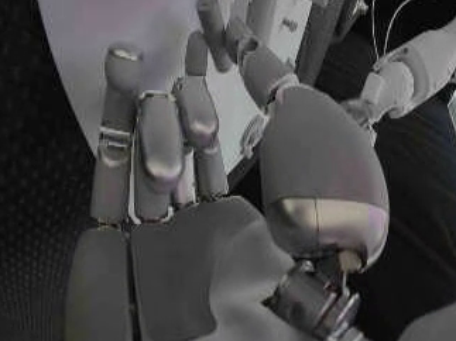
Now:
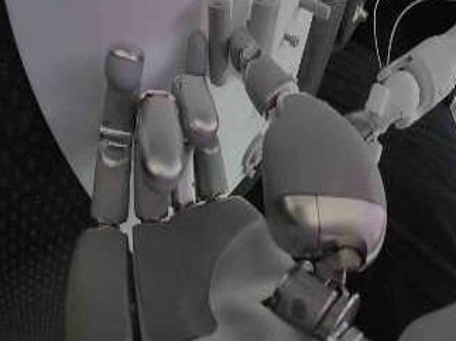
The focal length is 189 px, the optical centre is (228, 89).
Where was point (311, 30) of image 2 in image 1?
[310, 17]
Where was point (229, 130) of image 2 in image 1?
[229, 109]
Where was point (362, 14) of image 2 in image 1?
[362, 7]
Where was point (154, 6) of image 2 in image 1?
out of view
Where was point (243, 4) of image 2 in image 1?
out of view
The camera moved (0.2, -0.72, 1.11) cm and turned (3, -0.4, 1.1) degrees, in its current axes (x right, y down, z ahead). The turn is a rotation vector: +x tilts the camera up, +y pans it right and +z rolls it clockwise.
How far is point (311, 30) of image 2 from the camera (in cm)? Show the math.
In image 1: (310, 17)
Lens distortion: too large to triangulate
Depth ≈ 35.5 cm
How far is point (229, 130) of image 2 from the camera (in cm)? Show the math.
In image 1: (229, 109)
Lens distortion: too large to triangulate
Depth ≈ 24.0 cm
